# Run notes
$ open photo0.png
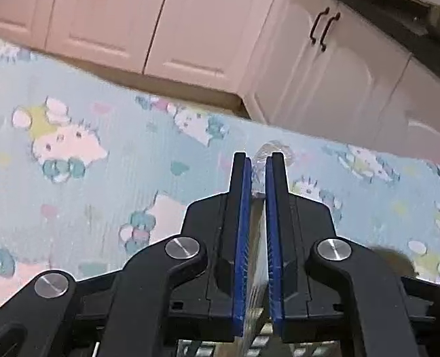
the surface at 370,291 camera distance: 7.2 cm
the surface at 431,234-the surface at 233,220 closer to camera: the surface at 233,220
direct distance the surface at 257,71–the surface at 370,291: 160.5 cm
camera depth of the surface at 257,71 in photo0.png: 161.0 cm
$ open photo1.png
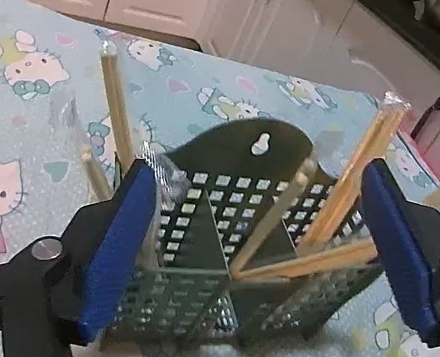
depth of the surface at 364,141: 29.6 cm
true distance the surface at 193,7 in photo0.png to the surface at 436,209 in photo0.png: 121.2 cm
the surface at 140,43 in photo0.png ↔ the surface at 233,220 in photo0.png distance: 156.3 cm
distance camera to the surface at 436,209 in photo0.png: 56.7 cm
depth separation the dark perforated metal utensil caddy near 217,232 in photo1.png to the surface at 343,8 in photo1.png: 65.8 cm
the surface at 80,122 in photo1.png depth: 42.7 cm
